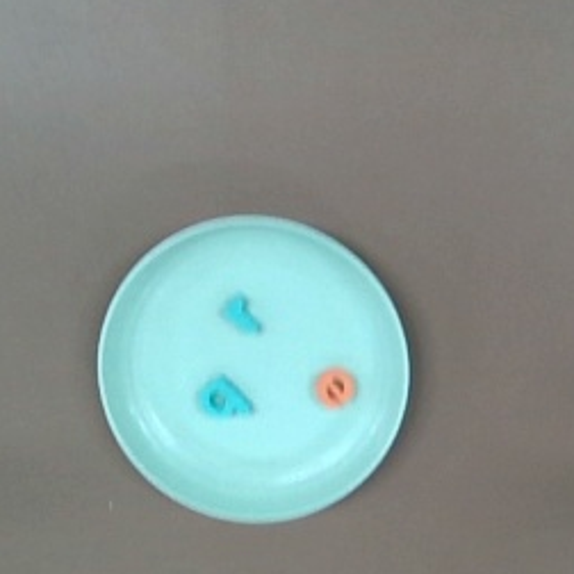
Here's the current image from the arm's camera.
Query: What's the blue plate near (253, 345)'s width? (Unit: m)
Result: 0.198 meters
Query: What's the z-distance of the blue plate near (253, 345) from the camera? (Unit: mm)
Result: 578 millimeters
